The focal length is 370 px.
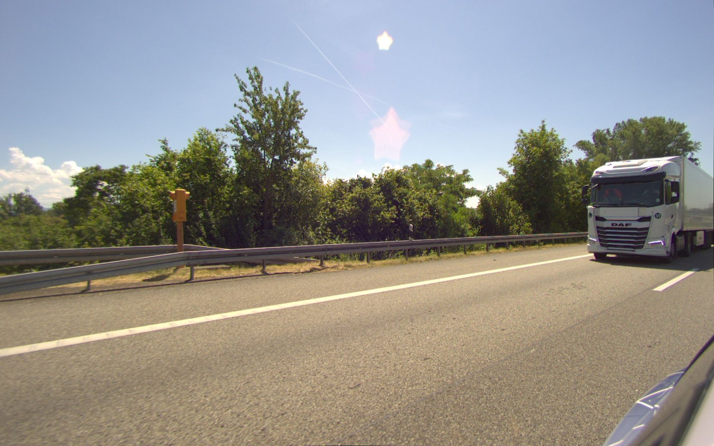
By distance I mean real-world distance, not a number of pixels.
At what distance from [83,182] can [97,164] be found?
944 mm

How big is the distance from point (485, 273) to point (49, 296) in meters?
9.83

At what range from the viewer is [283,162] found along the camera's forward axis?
1459 centimetres

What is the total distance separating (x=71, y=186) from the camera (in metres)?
12.6

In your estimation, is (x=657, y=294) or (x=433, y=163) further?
(x=433, y=163)

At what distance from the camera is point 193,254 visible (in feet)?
28.4

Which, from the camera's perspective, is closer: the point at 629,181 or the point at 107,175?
the point at 107,175

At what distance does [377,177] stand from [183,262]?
13.9m

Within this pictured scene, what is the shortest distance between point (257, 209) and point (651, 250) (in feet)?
48.9

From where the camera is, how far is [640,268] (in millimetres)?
11504

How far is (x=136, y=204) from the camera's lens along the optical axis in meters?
12.1

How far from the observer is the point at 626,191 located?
1537cm

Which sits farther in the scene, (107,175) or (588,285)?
(107,175)

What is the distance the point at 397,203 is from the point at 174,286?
13.3 m

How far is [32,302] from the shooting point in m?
6.44

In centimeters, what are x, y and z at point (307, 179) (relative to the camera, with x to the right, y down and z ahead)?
(-188, -159, 1561)

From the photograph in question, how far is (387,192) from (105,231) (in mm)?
12347

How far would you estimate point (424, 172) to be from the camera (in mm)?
25159

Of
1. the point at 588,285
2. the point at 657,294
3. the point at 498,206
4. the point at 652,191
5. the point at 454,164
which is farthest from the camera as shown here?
the point at 498,206

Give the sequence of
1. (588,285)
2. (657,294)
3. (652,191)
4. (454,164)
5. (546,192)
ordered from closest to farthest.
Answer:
(657,294), (588,285), (652,191), (454,164), (546,192)

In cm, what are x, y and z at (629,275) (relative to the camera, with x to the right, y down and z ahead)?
(746, 147, 992)

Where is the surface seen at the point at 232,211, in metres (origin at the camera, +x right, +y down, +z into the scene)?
(-4.33, -0.25, 13.41)

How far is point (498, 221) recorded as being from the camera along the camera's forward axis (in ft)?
82.0
